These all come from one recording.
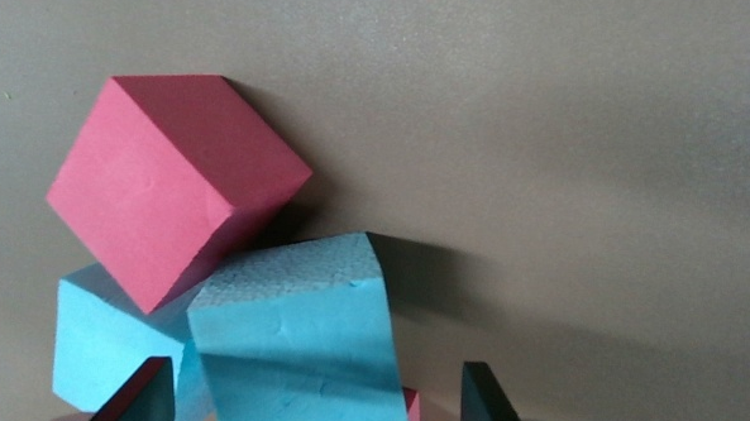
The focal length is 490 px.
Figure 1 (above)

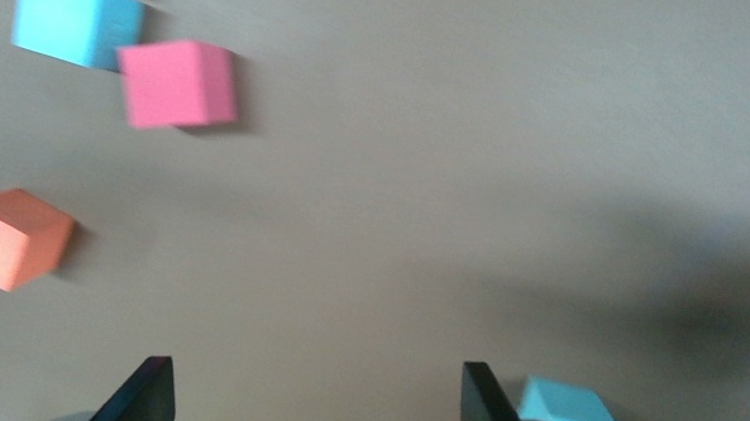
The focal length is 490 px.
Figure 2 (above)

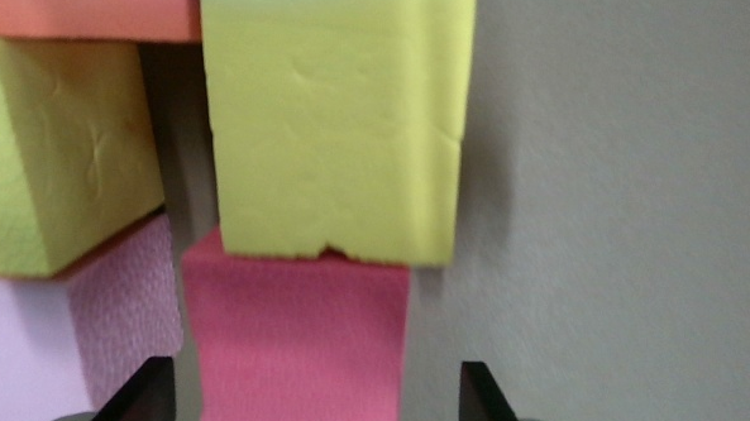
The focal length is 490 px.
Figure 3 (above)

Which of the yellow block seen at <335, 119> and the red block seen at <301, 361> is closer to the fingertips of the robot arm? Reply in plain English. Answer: The red block is the nearer one.
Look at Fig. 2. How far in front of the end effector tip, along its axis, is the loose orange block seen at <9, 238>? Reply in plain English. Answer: 9.6in from the fingertips.
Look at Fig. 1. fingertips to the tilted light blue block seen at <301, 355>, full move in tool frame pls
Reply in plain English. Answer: 0.2in to the left, 0.7in up and 0.6in back.
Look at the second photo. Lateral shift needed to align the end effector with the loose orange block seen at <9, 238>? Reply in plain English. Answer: Close to 10.8in to the left.
